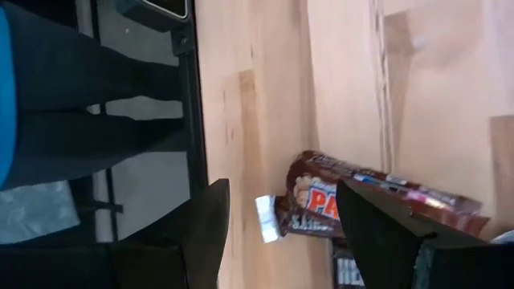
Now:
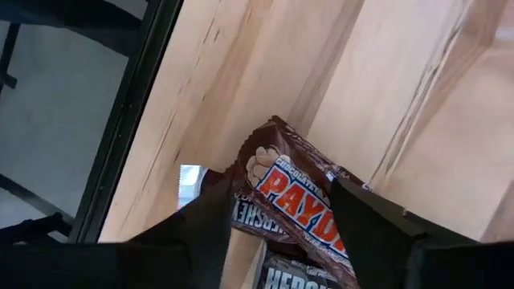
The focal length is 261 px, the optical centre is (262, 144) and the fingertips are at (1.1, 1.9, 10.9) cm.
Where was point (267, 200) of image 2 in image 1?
[318, 213]
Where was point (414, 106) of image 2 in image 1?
[384, 119]
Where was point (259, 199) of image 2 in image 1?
[312, 214]
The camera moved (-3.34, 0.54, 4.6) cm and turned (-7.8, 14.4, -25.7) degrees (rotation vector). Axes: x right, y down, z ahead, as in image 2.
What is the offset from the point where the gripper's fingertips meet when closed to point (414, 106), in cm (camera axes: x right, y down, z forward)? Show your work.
In image 1: (384, 119)
Lens distortion: small
Corrected for the turn = (384, 119) rotated by (7.8, -14.4, 25.7) degrees = (320, 125)
Disparity in x = 320 - 414 = -94 px
Pixels from centre = 320 - 262 = 58 px
Depth = (focal length × move right - pixels from centre × move ahead) / disparity = (261 × (-3.34) - 58 × 4.6) / (-94) = (-871.74 - 266.8) / (-94) = -1138.54 / (-94) = 12.1 cm
Right of the camera = (x - centre x) × depth / focal length = (414 - 262) × 12.1 / 261 = 7.0 cm
Down from the camera = (y - centre y) × depth / focal length = (106 - 144) × 12.1 / 261 = -1.8 cm
Offset = (right, down, depth) - fingertips = (7.0, -1.8, 12.1) - (1.1, 1.9, 10.9) = (5.9, -3.7, 1.2) cm
Is that point where the fingertips would close? no
